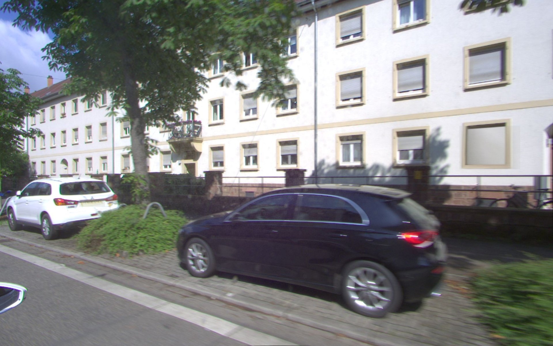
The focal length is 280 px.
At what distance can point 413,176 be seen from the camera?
7159mm

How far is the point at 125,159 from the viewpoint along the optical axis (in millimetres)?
24943

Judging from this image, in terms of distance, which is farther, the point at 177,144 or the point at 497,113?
the point at 177,144

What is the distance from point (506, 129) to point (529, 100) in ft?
3.91

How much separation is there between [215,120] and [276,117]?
505cm

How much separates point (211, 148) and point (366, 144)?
34.1 feet

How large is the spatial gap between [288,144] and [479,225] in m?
10.9

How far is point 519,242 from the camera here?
5985 mm

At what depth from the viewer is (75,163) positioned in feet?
97.8

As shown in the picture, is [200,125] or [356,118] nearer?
[356,118]

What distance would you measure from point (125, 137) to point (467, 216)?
2559 cm

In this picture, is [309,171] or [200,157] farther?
[200,157]

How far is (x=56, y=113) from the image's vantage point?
106ft

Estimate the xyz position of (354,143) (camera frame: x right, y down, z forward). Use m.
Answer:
(3.91, -1.69, 14.17)

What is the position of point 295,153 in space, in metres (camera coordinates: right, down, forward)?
(1.06, -1.32, 15.93)

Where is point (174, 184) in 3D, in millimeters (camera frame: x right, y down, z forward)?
(-4452, 285, 12320)

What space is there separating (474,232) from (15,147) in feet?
56.6

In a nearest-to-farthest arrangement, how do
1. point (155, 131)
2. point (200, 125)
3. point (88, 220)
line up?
point (88, 220) < point (200, 125) < point (155, 131)

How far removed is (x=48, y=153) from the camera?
109 feet

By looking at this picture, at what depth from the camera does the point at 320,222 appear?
4.41 m

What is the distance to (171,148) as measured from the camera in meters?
20.3

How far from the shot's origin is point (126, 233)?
6.07m

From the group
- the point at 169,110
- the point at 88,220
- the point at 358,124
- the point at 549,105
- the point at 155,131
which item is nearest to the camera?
the point at 88,220
